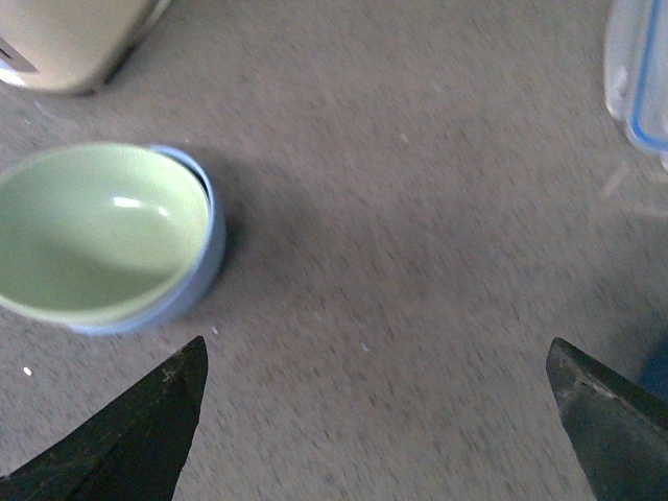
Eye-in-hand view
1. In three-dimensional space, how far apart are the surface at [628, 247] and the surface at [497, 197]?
It comes to 85 millimeters.
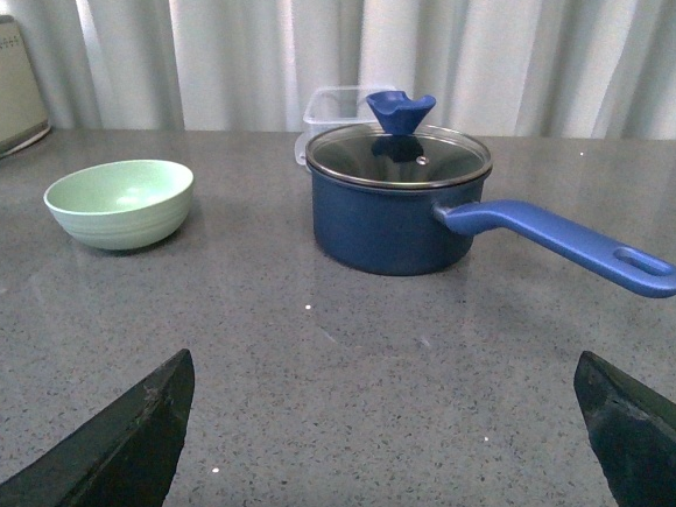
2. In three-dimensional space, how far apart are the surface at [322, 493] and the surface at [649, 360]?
It comes to 249 millimeters.
